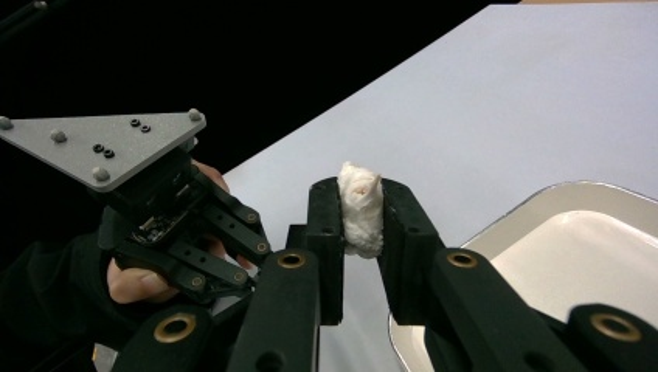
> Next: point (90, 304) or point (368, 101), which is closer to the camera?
point (90, 304)
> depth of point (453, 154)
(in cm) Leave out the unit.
29.4
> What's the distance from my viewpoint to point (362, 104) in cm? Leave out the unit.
45.8
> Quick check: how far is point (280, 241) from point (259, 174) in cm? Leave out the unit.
14.9
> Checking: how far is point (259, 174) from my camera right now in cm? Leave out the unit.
44.4
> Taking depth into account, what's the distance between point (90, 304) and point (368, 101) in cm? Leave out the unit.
37.2
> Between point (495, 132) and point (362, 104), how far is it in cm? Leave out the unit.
20.5
